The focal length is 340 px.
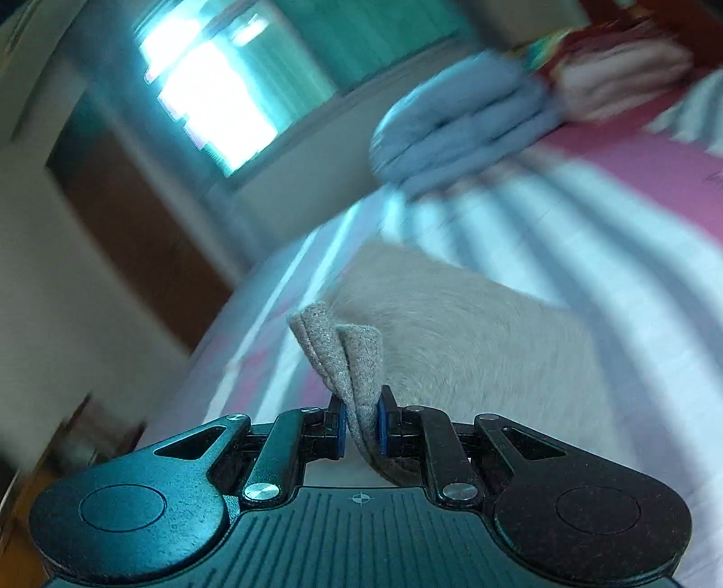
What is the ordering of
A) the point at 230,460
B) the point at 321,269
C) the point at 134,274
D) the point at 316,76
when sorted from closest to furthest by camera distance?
the point at 230,460 < the point at 321,269 < the point at 316,76 < the point at 134,274

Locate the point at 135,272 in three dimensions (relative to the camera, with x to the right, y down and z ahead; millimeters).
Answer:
(-1656, -285, 2021)

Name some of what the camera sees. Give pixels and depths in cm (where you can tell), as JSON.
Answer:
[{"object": "window", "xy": [213, 100]}, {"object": "pants", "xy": [475, 344]}, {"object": "brown door", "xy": [136, 235], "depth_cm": 185.8}]

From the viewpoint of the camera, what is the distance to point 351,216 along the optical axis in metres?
1.191

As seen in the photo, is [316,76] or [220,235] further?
[220,235]

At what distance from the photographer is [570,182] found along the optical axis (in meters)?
0.496

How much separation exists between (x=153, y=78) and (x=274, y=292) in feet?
5.393

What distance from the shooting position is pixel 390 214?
93.7 centimetres

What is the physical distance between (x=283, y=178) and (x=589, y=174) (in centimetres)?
155.7

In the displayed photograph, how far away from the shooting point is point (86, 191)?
1.672 metres

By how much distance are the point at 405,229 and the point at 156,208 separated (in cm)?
177.1

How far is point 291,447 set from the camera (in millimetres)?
72

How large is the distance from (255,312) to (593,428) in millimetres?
918

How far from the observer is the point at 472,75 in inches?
26.74

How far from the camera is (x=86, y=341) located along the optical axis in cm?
167.3

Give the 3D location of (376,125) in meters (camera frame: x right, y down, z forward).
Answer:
(0.065, -0.946, 1.520)

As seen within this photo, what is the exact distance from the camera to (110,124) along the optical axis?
142.6cm

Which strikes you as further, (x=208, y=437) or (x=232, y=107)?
(x=232, y=107)
